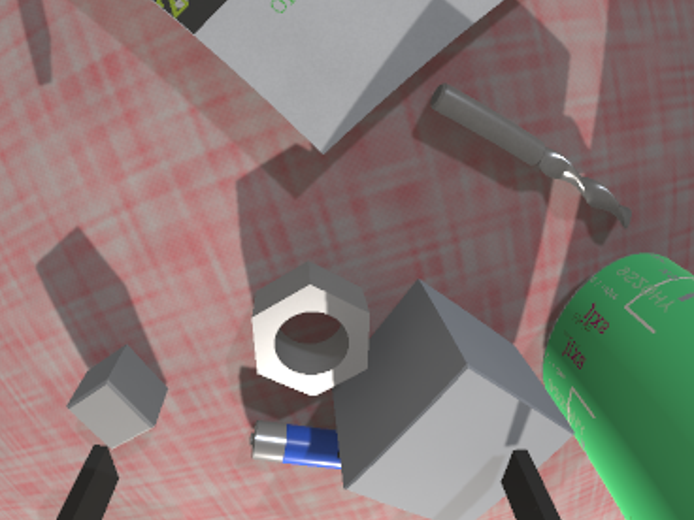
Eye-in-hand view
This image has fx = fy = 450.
What's the z-distance of the cube at [440, 413] from the camera in inches? Leave out the unit. 3.9
What's the z-distance of point [149, 287] from the camera in inches? Leave out the unit. 5.1
What's the z-distance of the nut at [315, 357] from the camera in inches? Leave out the unit. 5.4
What's the z-distance of point [387, 210] from the camera in inches? Leave out the unit. 5.1
What's the z-distance of the battery at [295, 445] from the camera in inches? Leave out the unit. 5.6
What's the z-distance of point [83, 23] from the camera in inches? Leave out the unit. 3.9
From the camera, how far is point [125, 496] in inches? Leave out the unit. 6.4
depth of point [185, 189]
Give it in inches. Leave out the unit. 4.7
